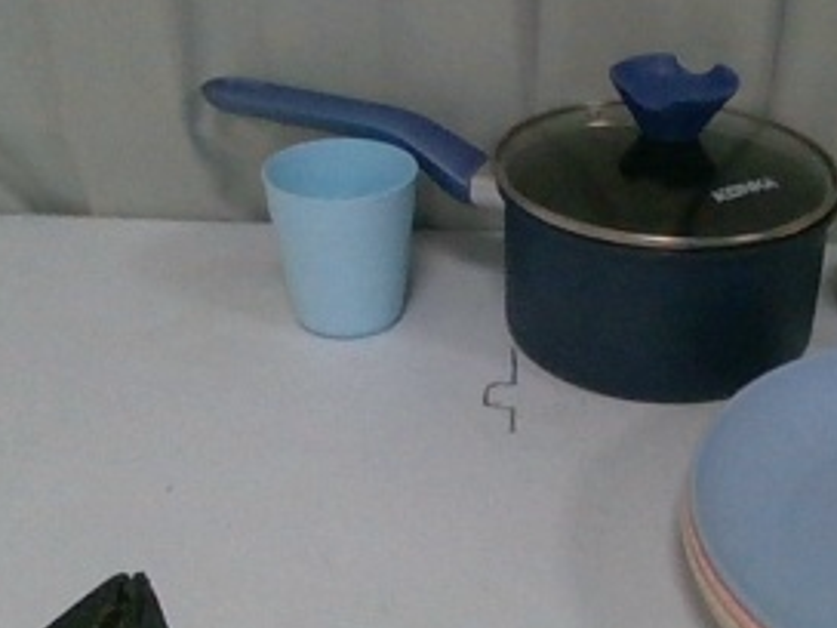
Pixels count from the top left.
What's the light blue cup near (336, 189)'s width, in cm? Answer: It measures about 6.3 cm.
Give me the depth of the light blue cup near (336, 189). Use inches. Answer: That's 25.1 in.
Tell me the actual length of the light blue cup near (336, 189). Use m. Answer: Around 0.102 m, longest side.
